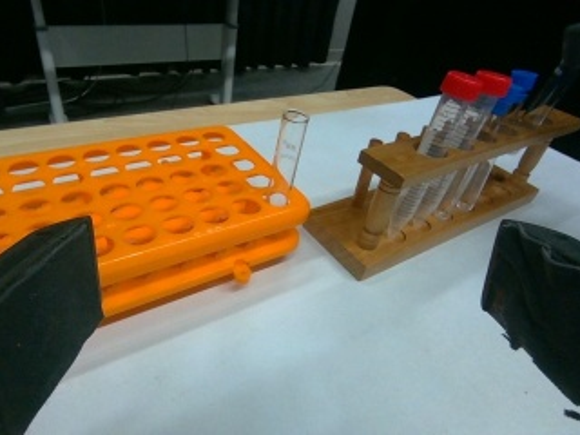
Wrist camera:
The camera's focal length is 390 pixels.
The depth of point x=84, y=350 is 7.8 inches.
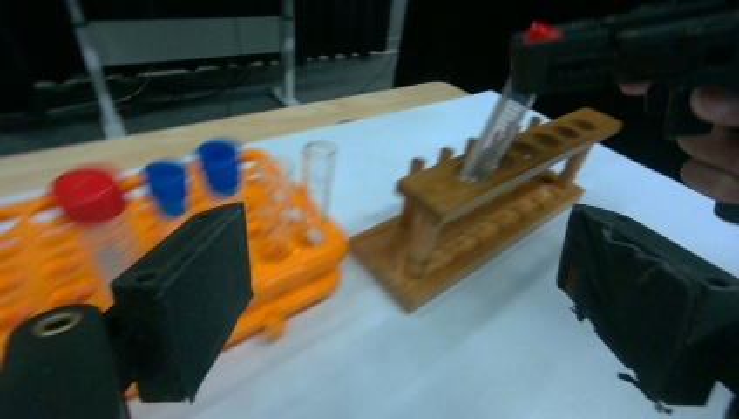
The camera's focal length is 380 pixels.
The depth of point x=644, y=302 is 2.7 inches.
